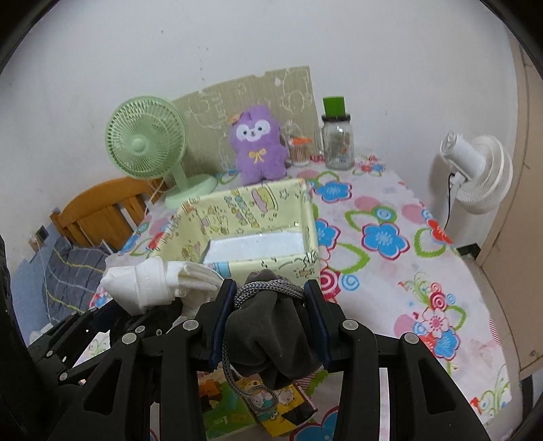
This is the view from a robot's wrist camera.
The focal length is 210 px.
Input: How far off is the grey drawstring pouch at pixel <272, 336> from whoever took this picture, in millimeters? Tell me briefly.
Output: The depth of the grey drawstring pouch at pixel <272, 336> is 75 millimeters.
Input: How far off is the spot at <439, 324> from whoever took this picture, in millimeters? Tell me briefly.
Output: The depth of the spot at <439, 324> is 172 millimeters.
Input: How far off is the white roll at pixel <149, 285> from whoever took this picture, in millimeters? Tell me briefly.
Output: The depth of the white roll at pixel <149, 285> is 109 millimeters.
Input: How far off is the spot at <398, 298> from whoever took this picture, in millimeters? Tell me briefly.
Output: The depth of the spot at <398, 298> is 219 millimeters.
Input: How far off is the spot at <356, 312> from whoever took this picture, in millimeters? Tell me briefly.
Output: The depth of the spot at <356, 312> is 224 millimeters.
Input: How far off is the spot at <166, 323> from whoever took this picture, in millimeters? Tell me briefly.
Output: The depth of the spot at <166, 323> is 117 millimeters.
